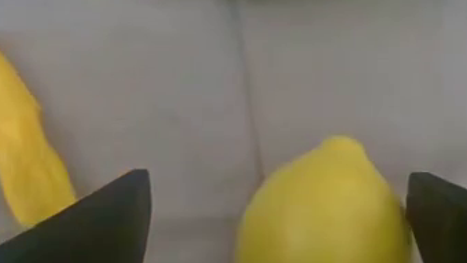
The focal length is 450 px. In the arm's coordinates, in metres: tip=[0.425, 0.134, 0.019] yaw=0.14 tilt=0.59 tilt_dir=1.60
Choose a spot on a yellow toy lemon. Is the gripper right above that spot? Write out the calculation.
Yellow toy lemon: at (323, 234)
Spot straight below the gripper: (285, 196)
Error right in the picture: about 0.007 m
Error up in the picture: about -0.009 m
Picture right, in the arm's axes = (cos(yaw), sin(yaw)) = (cos(0.14), sin(0.14)) = (0.990, 0.140)
Picture up, in the arm's axes = (-sin(yaw), cos(yaw)) = (-0.140, 0.990)
Move = error right * picture right + error up * picture up = 0.007 * (0.990, 0.140) + (-0.009) * (-0.140, 0.990) = (0.008, -0.008) m
New position = tip + move = (0.425, 0.134) + (0.008, -0.008) = (0.433, 0.126) m
Distance to move = sqrt(0.008^2 + (-0.008)^2) = 0.011 m
Lined up (within 0.02 m)? 0.011 < 0.02, so yes
